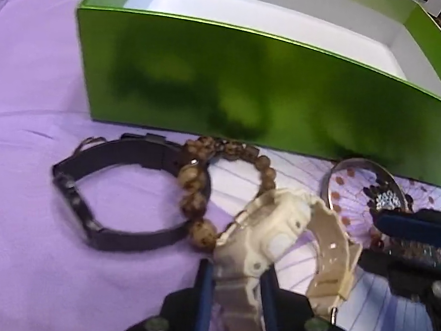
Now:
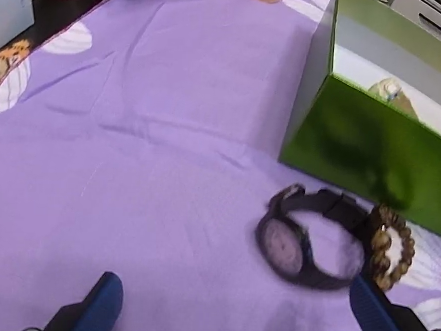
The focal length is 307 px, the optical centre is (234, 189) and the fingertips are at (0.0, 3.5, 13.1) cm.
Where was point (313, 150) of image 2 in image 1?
[125, 97]
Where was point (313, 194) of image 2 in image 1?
[111, 144]
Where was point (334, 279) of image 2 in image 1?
[137, 236]
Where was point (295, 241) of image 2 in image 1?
[68, 202]
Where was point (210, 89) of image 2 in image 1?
[32, 69]
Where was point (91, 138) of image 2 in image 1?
out of view
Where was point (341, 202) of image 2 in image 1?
[148, 144]
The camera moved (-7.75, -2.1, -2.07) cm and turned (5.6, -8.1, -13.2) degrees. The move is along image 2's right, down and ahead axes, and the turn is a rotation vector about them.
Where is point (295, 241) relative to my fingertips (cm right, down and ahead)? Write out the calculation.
In image 1: (68, 202)
Lens distortion: too large to triangulate
Depth by eye: about 13.5 cm
Right of the camera = (x - centre x) * depth / focal length = (295 - 234) * 13.5 / 307 = 2.7 cm
Down from the camera = (y - centre y) * depth / focal length = (241 - 189) * 13.5 / 307 = 2.3 cm
From the fingertips = (right, down, depth) - fingertips = (2.7, 2.3, 13.5) - (0.0, 3.5, 13.1) = (2.7, -1.2, 0.4) cm
If I closed now, would that point be between the fingertips? maybe
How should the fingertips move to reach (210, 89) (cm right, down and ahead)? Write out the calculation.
In image 1: (32, 69)
Lens distortion: too large to triangulate
Depth by eye: about 21.4 cm
Right of the camera: about -1.7 cm
Down from the camera: about -7.3 cm
From the fingertips = (right, down, depth) - fingertips = (-1.7, -7.3, 21.4) - (0.0, 3.5, 13.1) = (-1.7, -10.8, 8.3) cm
If I closed now, would that point be between the fingertips? no
